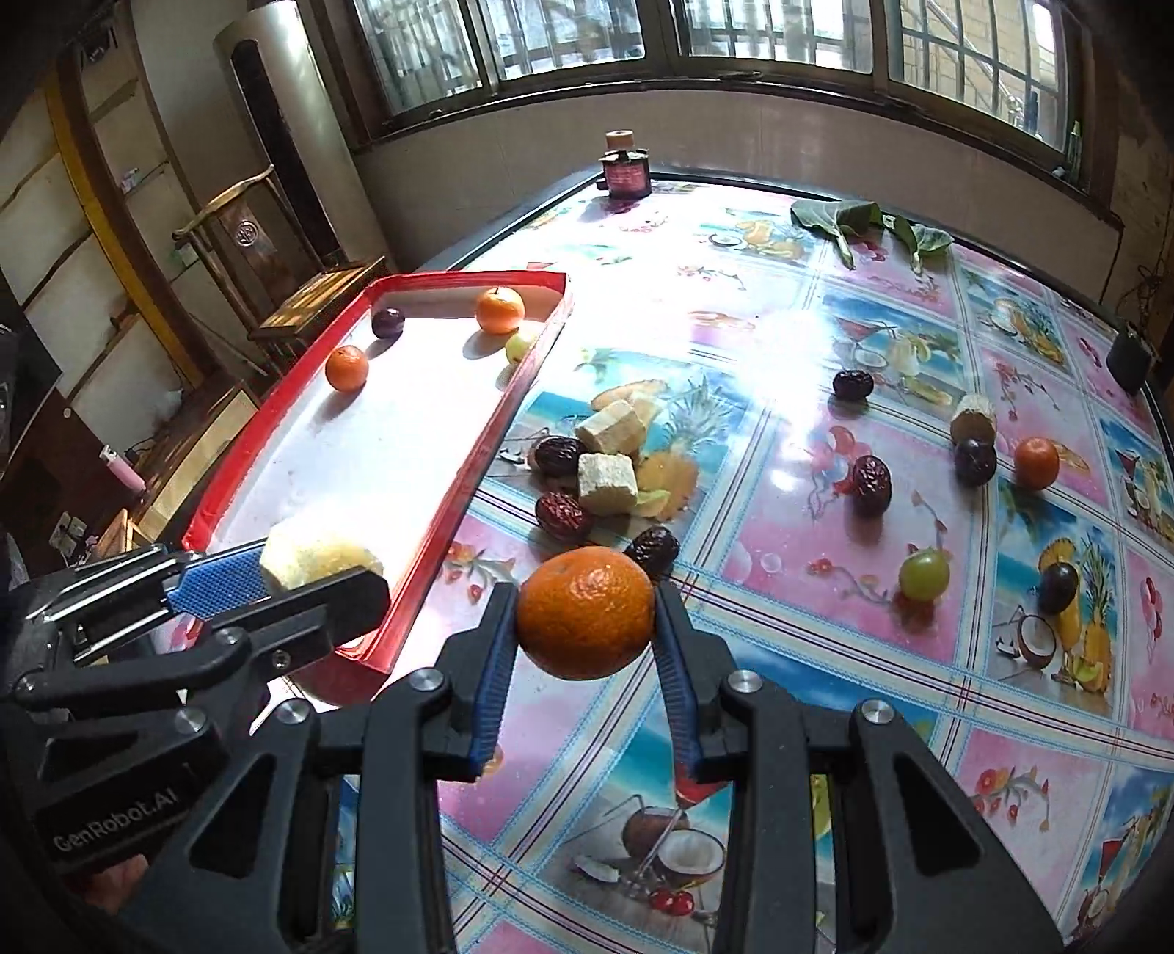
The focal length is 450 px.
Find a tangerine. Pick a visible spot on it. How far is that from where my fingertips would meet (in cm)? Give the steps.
Where the fingertips would meet: at (585, 608), depth ≈ 12.9 cm
Tangerine: at (585, 607), depth ≈ 10.3 cm
Ahead = object depth - fingertip depth = 10.3 - 12.9 = -2.6 cm
Right of the fingertips ≈ 0.0 cm
Down from the fingertips ≈ -0.7 cm
Total distance = √(ahead² + right² + down²) = √((-2.6)² + 0.0² + (-0.7)²) = 2.7 cm
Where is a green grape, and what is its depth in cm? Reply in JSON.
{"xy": [923, 577], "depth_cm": 15.1}
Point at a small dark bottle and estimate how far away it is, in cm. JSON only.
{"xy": [625, 164], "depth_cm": 44.8}
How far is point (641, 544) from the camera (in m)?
0.19
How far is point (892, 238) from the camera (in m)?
0.35
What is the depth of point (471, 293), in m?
0.35
